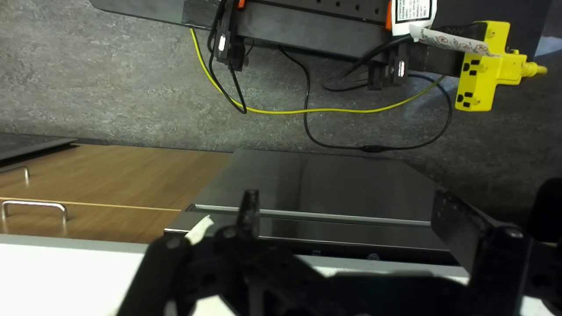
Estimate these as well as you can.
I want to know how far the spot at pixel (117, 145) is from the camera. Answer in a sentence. It's roughly 1226 mm from the lens.
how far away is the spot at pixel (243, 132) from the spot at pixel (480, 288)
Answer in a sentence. The distance is about 1187 mm.
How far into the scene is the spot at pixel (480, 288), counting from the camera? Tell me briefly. Approximately 80 mm.
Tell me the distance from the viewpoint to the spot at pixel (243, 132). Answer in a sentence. Its depth is about 1243 mm.
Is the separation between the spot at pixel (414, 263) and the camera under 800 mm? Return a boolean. True
